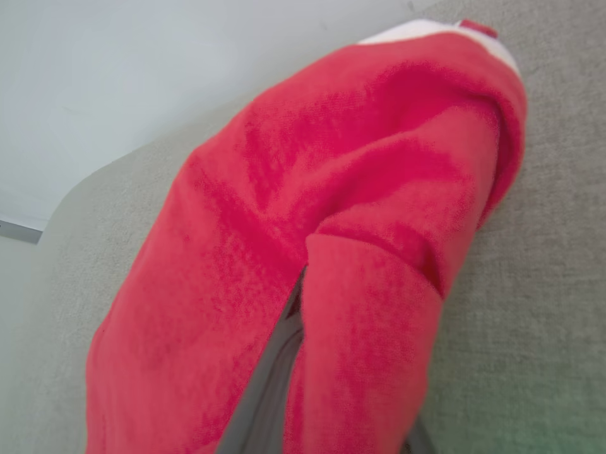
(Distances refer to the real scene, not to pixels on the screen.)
The distance of the spot at (206,34) from the spot at (222,56) is about 3 centimeters.
The estimated depth of the spot at (207,77) from the camera is 47 centimeters.
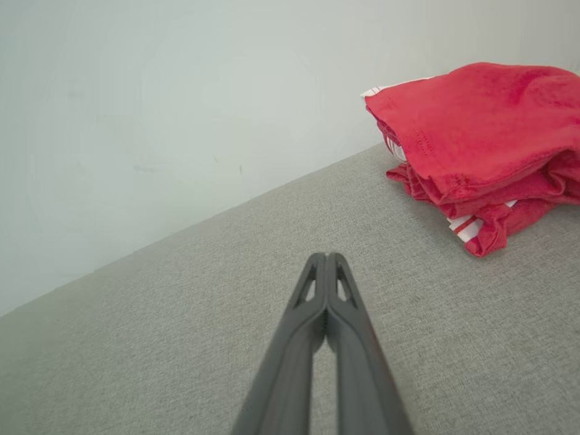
The distance of the spot at (514,178) from the spot at (310,21) is about 50 centimeters.
The estimated depth of the spot at (29,96) from the camera is 58 centimeters.
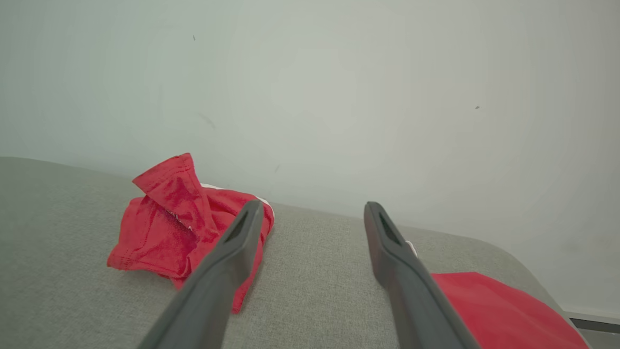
The distance of the spot at (85,68) from the spot at (164,77) is about 20 centimeters.
The estimated depth of the spot at (85,68) from the camera is 59 centimeters.
